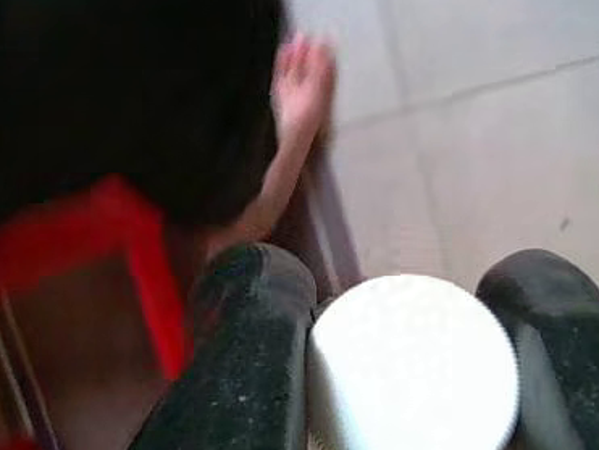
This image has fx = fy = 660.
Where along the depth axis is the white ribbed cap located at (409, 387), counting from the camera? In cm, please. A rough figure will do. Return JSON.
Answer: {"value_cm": 8}
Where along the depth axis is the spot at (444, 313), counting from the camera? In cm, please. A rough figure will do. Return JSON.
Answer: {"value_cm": 8}
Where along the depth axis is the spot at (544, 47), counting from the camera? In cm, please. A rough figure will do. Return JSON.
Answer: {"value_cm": 58}
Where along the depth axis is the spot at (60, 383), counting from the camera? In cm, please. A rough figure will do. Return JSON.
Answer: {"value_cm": 84}
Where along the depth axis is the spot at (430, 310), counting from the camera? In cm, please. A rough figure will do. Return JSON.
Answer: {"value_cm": 8}
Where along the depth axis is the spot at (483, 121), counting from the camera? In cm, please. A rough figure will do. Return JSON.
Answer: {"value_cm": 61}
